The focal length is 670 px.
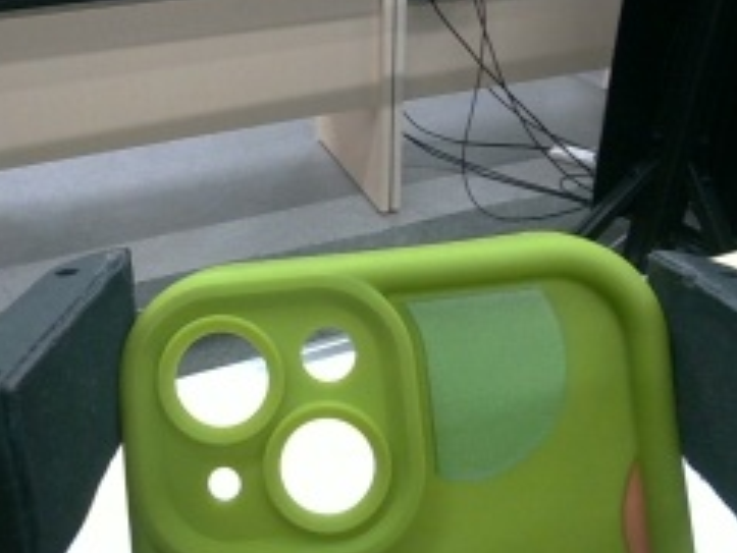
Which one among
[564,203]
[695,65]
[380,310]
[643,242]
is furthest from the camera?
[564,203]

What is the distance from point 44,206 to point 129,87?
2.316 feet

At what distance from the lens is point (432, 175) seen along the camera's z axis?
2.043 metres

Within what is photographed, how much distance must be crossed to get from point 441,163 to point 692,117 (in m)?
0.863

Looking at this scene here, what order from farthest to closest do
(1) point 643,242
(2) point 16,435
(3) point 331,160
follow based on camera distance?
(3) point 331,160, (1) point 643,242, (2) point 16,435

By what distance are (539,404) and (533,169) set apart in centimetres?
204.5

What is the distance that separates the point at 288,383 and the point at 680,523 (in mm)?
54

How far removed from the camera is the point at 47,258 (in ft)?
5.732

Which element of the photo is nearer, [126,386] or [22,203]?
[126,386]

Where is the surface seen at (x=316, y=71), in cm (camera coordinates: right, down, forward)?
(-12.9, -50.5, 160.6)

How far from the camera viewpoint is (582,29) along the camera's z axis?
5.781ft

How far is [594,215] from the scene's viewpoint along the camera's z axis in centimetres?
151.7

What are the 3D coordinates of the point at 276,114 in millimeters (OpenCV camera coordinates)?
(-232, -408, 1642)

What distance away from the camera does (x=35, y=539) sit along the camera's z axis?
0.224 feet

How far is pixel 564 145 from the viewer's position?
2.133 meters

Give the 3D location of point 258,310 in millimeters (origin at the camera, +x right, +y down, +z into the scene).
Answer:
(-15, 4, 88)

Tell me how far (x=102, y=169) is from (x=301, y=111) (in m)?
0.883

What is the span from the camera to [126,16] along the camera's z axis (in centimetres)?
137.7

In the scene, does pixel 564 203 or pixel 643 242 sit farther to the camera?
pixel 564 203

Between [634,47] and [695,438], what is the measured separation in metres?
1.389

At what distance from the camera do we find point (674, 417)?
91mm

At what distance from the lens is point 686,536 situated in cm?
9.0

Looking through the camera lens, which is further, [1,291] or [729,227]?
[1,291]
